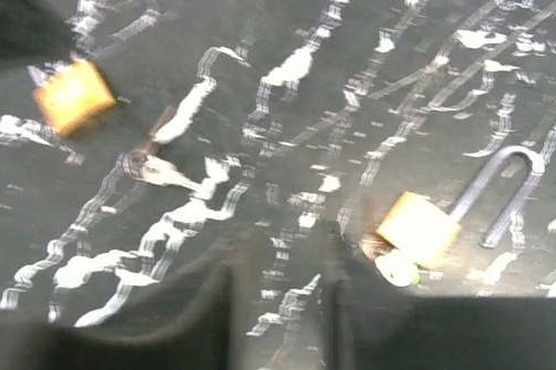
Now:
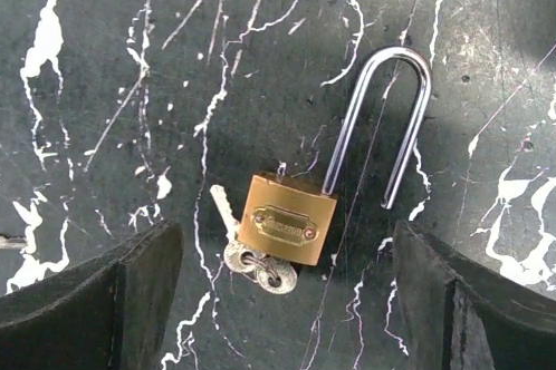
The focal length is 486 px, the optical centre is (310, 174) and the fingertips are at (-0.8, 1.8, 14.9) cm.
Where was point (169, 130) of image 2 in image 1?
[349, 148]
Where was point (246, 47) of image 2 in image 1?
[424, 116]
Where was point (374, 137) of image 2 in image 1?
[492, 199]
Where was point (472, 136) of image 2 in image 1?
[553, 219]
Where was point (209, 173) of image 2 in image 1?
[366, 185]
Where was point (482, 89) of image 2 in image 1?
out of view
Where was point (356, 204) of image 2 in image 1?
[466, 239]
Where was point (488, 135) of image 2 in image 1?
out of view
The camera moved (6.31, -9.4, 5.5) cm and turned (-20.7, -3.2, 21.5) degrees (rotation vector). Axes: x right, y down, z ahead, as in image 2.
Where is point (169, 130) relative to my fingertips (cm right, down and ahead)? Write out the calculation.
Match in image 1: (349, 148)
Lens distortion: small
Without the rotation = (349, 148) rotated by (20.7, 3.2, -21.5) degrees = (332, -56)
Disparity in y = -56 − 130 = -186 px
Pixels from centre = -56 − 174 = -230 px
Depth = (focal length × move down − pixels from centre × move ahead) ÷ disparity = (486 × (-9.4) − (-230) × 5.5) ÷ (-186) = (-4568.4 − (-1265)) ÷ (-186) = -3303.4 ÷ (-186) = 17.8 cm
Right of the camera = (x − centre x) × depth ÷ focal length = (169 − 310) × 17.8 ÷ 486 = -5.2 cm
Down from the camera = (y − centre y) × depth ÷ focal length = (130 − 174) × 17.8 ÷ 486 = -1.6 cm
Offset = (right, down, depth) − fingertips = (-5.2, -1.6, 17.8) − (-0.8, 1.8, 14.9) = (-4.4, -3.4, 2.9) cm
Between the fingers? no
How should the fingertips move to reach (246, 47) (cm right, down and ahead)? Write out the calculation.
Match in image 1: (424, 116)
Lens distortion: small
Without the rotation = (424, 116) rotated by (20.7, 3.2, -21.5) degrees = (400, -129)
Disparity in y = -129 − 47 = -176 px
Pixels from centre = -129 − 174 = -303 px
Depth = (focal length × move down − pixels from centre × move ahead) ÷ disparity = (486 × (-9.4) − (-303) × 5.5) ÷ (-176) = (-4568.4 − (-1666.5)) ÷ (-176) = -2901.9 ÷ (-176) = 16.5 cm
Right of the camera = (x − centre x) × depth ÷ focal length = (246 − 310) × 16.5 ÷ 486 = -2.2 cm
Down from the camera = (y − centre y) × depth ÷ focal length = (47 − 174) × 16.5 ÷ 486 = -4.3 cm
Offset = (right, down, depth) − fingertips = (-2.2, -4.3, 16.5) − (-0.8, 1.8, 14.9) = (-1.4, -6.1, 1.6) cm
Between the fingers? no
